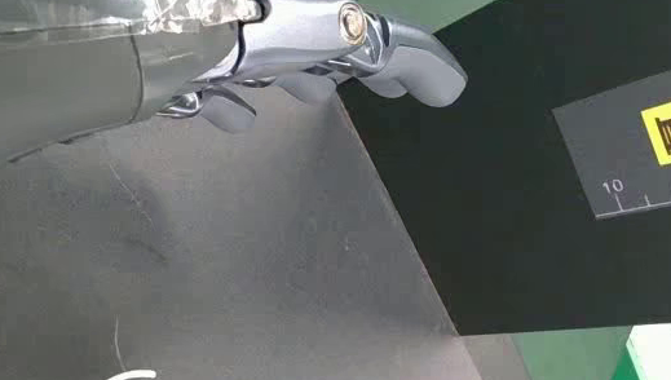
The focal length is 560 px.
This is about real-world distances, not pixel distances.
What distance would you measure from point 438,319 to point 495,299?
2.9 centimetres

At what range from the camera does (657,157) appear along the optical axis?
18.3cm

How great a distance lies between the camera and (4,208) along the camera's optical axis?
0.447ft

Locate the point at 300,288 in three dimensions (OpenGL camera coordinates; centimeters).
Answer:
(-1.3, -3.6, -20.2)

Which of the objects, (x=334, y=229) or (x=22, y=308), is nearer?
(x=22, y=308)

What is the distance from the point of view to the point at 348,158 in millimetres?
238

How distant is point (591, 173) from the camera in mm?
197

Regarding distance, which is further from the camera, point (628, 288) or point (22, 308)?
point (628, 288)

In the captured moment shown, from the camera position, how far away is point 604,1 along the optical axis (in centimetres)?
17.5

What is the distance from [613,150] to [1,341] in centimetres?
19.0

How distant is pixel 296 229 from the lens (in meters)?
0.207

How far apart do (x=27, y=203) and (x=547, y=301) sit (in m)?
0.191

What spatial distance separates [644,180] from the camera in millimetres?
187

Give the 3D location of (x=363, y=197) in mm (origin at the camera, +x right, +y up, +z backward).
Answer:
(12, -3, -239)

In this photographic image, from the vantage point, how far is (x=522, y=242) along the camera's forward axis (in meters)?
0.222

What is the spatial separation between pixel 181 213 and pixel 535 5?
0.132m

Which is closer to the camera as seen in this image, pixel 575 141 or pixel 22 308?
pixel 22 308

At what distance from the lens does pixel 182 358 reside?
16.2 cm

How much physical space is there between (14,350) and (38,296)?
1.4 centimetres

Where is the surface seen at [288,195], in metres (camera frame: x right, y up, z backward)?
(-0.018, -0.003, -0.208)

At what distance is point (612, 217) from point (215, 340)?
142mm
